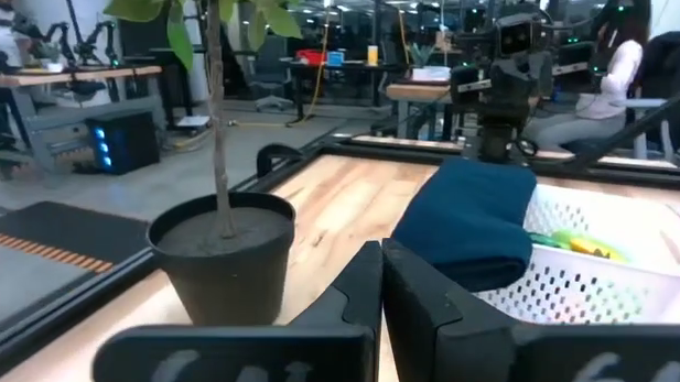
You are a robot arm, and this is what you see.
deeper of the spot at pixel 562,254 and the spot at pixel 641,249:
the spot at pixel 641,249
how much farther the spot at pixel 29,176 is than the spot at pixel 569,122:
115.3 centimetres
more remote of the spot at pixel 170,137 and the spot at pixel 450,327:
the spot at pixel 170,137
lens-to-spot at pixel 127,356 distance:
3.6 centimetres
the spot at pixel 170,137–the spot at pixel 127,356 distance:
445.2 centimetres
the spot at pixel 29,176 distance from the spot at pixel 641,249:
412.1 centimetres
